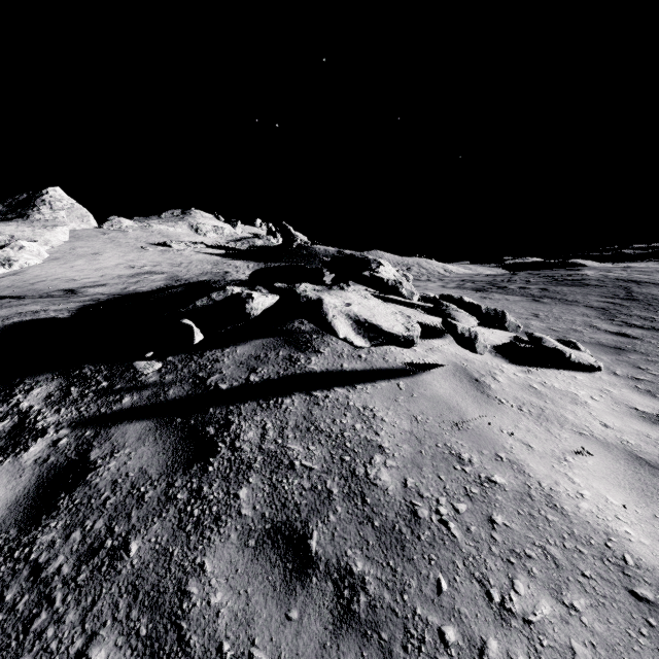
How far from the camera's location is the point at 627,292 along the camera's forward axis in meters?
11.5

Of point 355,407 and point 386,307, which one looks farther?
point 355,407

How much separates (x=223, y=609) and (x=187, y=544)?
0.50m

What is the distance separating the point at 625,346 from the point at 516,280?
13117mm

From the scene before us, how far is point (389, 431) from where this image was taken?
3035 millimetres

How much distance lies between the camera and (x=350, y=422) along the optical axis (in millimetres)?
3168

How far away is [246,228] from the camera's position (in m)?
73.6

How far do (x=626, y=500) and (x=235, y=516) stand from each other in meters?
2.82

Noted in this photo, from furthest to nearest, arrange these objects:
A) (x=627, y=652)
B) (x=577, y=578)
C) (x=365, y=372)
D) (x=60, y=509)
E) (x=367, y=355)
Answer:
(x=367, y=355)
(x=365, y=372)
(x=60, y=509)
(x=577, y=578)
(x=627, y=652)

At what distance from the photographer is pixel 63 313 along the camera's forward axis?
8.66 m

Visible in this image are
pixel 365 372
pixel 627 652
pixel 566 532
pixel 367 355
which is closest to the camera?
pixel 627 652

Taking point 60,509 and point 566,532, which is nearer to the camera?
point 566,532

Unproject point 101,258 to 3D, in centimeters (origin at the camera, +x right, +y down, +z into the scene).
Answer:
(-1907, -590, 2755)

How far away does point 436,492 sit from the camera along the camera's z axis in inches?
95.7

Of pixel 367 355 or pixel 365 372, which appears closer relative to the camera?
pixel 365 372

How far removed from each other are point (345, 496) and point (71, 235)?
4604cm

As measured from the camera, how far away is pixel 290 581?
194 centimetres

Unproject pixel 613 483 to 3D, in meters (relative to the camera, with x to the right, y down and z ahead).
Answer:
(2.20, 1.19, 2.55)

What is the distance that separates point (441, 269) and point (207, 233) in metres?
36.9

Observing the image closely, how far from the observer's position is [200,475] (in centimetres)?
268

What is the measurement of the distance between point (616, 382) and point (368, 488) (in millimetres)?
4273

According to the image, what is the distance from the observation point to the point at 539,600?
1795 mm

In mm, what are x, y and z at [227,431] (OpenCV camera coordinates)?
(-972, 972, 3127)
